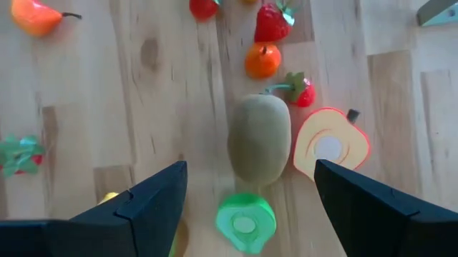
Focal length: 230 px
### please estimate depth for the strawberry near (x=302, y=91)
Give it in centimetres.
18.8 cm

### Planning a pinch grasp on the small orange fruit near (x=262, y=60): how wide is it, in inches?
1.2 in

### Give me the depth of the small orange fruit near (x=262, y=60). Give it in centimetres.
18.2 cm

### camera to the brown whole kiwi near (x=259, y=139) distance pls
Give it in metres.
0.168 m

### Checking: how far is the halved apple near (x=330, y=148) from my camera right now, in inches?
7.0 in

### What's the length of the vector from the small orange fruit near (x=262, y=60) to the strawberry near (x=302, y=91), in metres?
0.041 m

